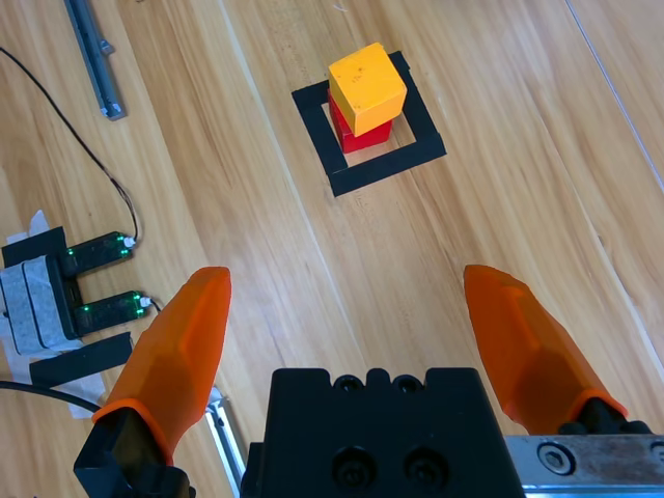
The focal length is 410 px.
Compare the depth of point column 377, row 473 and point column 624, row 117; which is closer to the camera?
point column 377, row 473
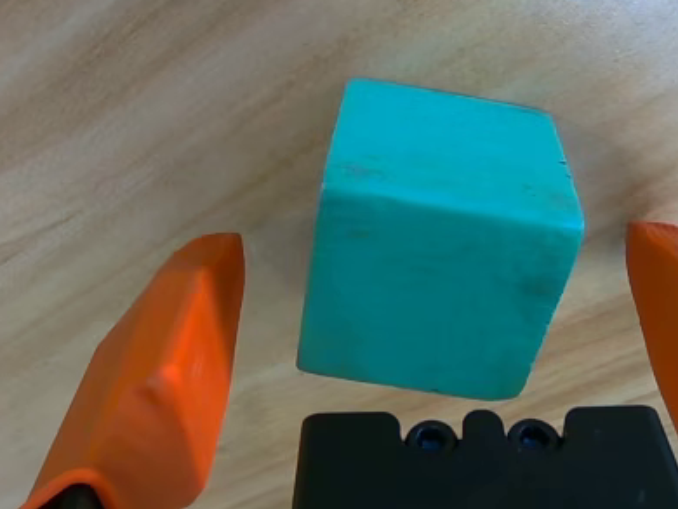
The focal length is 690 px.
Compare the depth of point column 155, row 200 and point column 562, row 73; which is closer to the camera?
point column 562, row 73
